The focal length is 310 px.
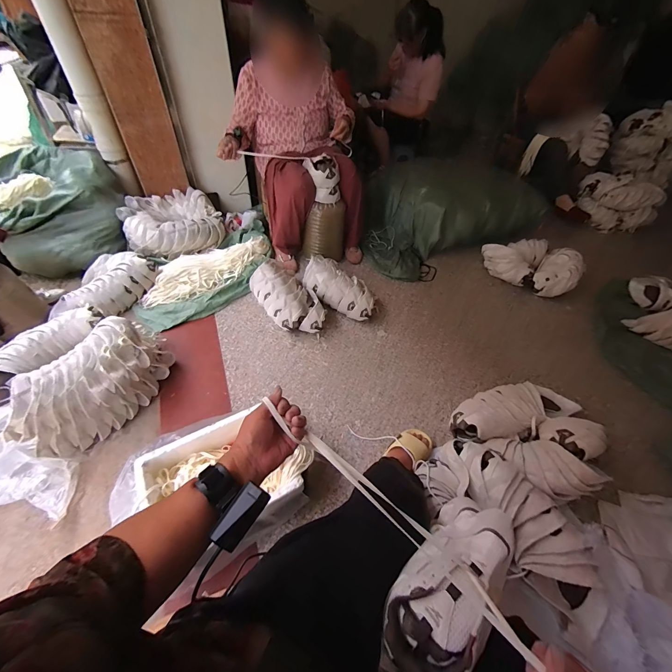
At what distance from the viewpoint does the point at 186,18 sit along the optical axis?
3.810 ft

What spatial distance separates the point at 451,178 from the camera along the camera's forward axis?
158.4cm

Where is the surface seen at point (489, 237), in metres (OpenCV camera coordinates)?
(0.827, -0.533, 1.649)

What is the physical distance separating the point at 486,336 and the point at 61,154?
7.179 feet

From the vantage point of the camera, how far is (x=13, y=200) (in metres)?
1.44

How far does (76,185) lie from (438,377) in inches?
67.32

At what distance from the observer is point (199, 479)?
38.8 centimetres

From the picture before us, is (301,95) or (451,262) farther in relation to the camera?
(451,262)

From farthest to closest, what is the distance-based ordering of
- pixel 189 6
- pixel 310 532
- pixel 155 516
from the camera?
pixel 189 6
pixel 310 532
pixel 155 516

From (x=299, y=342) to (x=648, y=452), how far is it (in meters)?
1.20

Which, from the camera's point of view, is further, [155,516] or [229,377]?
[229,377]

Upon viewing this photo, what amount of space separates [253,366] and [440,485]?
728mm

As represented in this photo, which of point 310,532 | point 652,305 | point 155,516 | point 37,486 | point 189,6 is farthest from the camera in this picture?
point 652,305

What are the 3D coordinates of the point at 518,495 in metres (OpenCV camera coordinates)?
(0.426, 0.368, 0.722)

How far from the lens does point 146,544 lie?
0.33m

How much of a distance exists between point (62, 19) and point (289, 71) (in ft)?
2.58

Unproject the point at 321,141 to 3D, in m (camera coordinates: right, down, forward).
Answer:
(-0.062, -0.899, 1.420)

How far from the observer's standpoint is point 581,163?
6.482ft

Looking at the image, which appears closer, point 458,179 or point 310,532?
point 310,532

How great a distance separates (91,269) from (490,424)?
168.1 cm

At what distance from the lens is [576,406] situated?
1.02 metres

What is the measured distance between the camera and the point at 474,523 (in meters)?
0.46

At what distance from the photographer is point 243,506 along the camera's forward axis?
1.186ft
